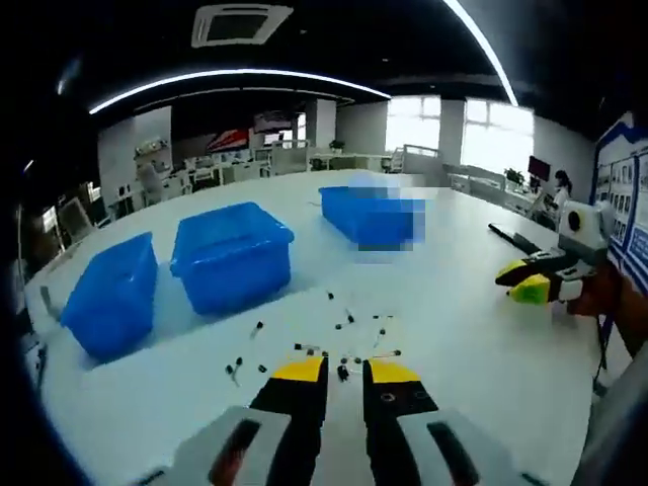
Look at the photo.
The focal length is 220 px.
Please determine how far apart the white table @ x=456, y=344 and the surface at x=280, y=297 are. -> It comes to 168 millimetres.
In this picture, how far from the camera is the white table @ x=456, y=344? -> Close to 151 millimetres.
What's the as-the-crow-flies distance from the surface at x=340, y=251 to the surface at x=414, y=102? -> I'd say 5578 millimetres.
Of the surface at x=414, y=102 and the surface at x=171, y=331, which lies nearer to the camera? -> The surface at x=171, y=331, it seems.
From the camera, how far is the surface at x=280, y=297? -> Estimated at 202 millimetres.
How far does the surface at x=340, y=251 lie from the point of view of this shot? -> It's roughly 287 millimetres from the lens.
